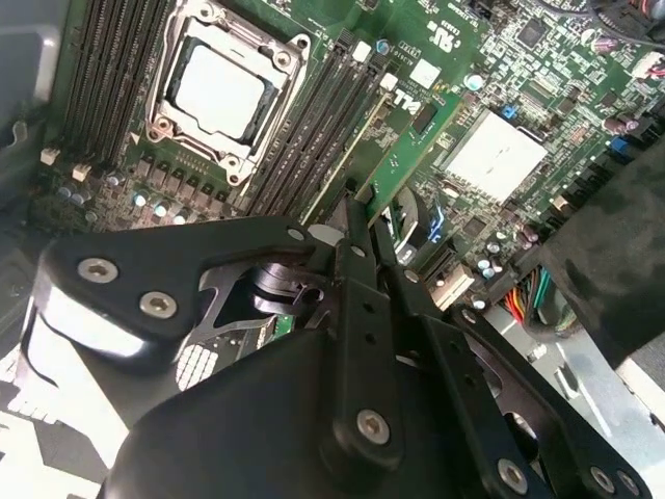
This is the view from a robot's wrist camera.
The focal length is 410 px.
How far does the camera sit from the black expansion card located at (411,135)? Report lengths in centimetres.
15.9
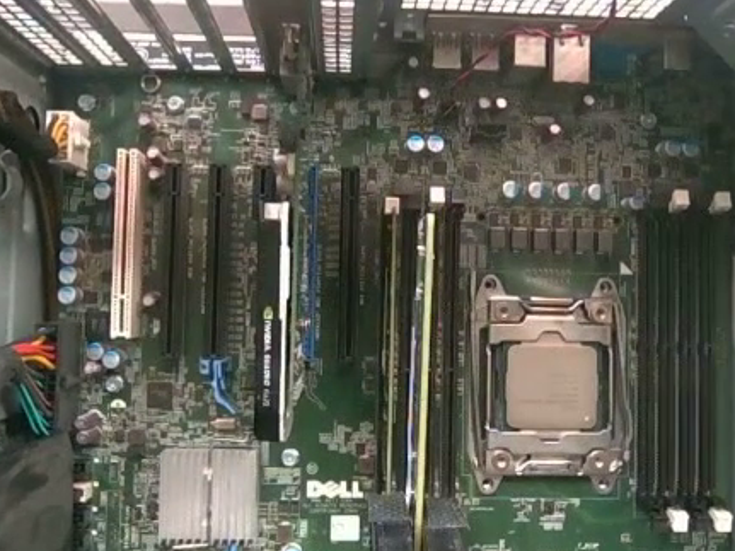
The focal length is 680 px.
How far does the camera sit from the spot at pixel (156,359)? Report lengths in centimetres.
31.6
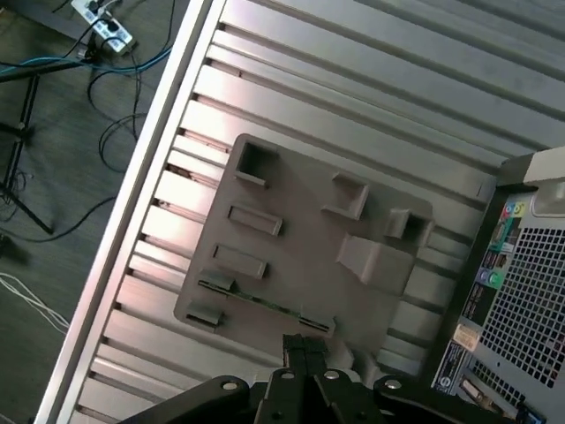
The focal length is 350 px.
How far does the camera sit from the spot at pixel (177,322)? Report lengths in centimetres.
37.5
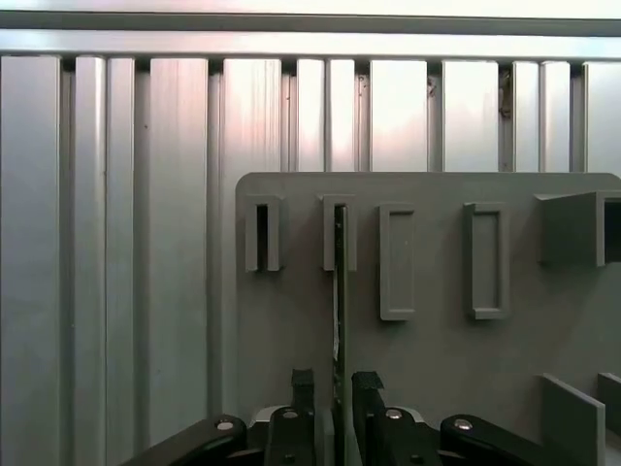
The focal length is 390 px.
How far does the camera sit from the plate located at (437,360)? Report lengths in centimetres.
20.1
